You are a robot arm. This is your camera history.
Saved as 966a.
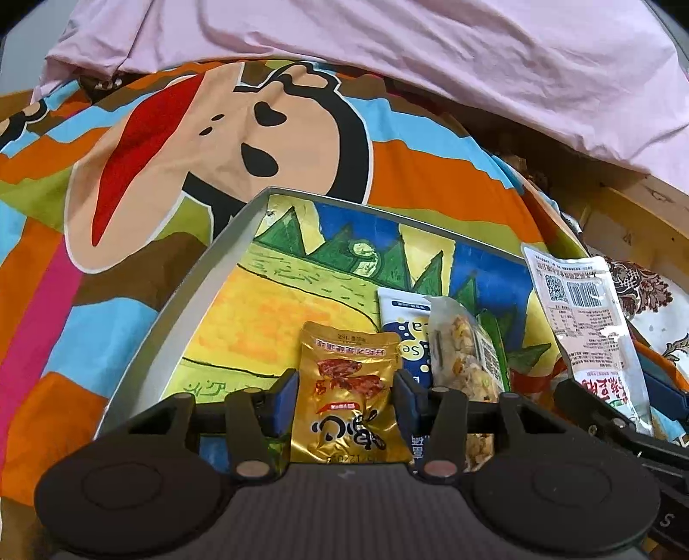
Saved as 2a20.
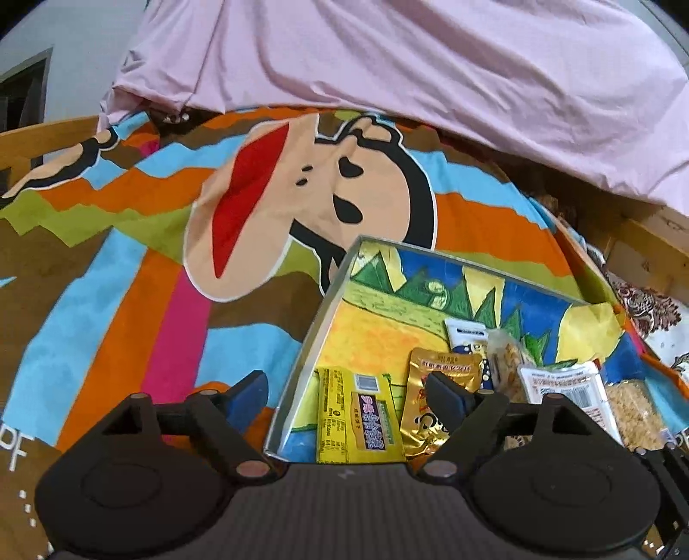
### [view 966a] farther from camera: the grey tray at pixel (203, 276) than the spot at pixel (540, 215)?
No.

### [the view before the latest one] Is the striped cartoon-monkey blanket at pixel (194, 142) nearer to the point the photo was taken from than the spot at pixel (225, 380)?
No.

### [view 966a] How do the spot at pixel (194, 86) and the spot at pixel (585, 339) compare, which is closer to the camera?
The spot at pixel (585, 339).

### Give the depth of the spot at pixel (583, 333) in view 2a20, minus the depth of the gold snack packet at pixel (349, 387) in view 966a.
5.4 inches.

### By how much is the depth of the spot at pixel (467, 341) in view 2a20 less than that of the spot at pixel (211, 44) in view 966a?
3.5 inches.

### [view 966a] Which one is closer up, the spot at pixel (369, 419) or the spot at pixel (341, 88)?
The spot at pixel (369, 419).

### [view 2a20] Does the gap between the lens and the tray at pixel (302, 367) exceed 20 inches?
No.

